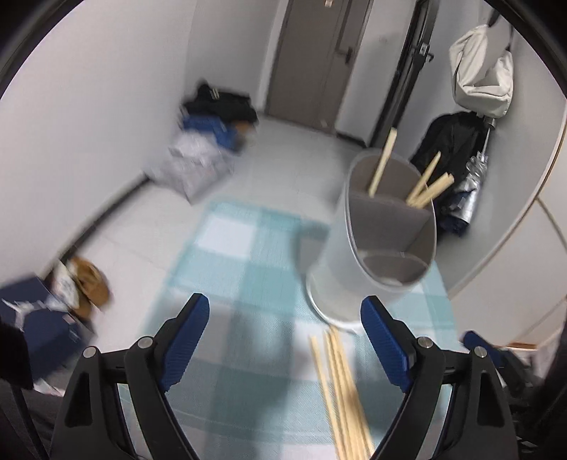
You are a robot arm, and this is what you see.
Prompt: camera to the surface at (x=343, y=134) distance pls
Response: ~87 inches

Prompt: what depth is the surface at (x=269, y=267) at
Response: ~11 inches

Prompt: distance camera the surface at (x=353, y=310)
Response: ~8 inches

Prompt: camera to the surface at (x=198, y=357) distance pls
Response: ~7 inches

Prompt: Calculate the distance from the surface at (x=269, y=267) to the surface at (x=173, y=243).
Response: ~26 inches

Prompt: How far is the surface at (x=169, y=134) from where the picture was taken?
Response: ~41 inches

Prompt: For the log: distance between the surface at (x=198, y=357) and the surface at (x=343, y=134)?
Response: ~101 inches

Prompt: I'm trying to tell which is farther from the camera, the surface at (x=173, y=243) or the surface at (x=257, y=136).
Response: The surface at (x=257, y=136)

